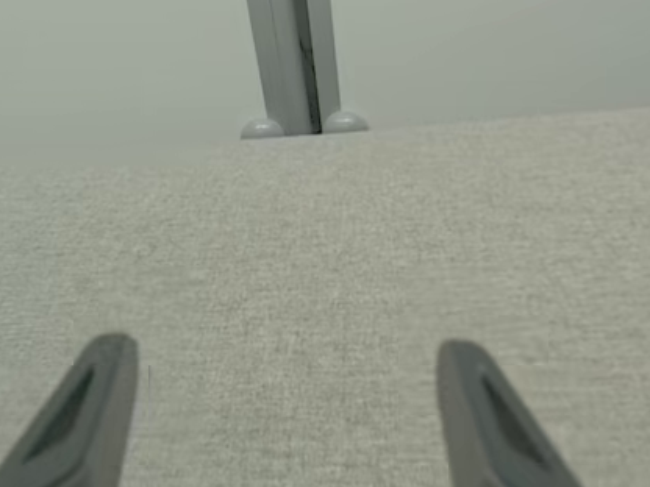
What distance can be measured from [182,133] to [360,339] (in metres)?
0.490

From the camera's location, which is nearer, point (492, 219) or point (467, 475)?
point (467, 475)

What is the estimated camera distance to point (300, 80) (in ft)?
2.130

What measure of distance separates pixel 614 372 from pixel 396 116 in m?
0.478

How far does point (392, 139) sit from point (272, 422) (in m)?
0.192

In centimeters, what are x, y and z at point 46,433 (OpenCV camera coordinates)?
(-3.2, 2.2, 8.5)

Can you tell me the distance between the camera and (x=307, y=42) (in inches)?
25.19

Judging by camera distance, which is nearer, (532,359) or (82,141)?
(532,359)

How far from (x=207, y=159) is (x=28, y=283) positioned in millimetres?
118

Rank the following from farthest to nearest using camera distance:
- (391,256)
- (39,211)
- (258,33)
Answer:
(258,33), (39,211), (391,256)

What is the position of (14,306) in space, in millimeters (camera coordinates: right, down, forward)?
(-105, 21, 253)

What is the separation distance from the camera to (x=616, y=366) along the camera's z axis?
7.92 inches

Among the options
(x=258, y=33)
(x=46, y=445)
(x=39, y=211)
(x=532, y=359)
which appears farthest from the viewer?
(x=258, y=33)

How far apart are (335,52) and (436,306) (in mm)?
439

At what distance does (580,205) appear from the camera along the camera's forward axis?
0.273m

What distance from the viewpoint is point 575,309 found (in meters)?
0.222

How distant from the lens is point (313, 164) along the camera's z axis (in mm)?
334

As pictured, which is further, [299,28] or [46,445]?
[299,28]

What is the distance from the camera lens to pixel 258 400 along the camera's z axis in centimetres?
20.2

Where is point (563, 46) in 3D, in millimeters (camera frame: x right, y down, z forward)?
(181, -150, 609)

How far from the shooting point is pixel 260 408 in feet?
0.656

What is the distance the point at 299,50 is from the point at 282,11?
34 millimetres

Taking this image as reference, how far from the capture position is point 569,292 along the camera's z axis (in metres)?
0.229
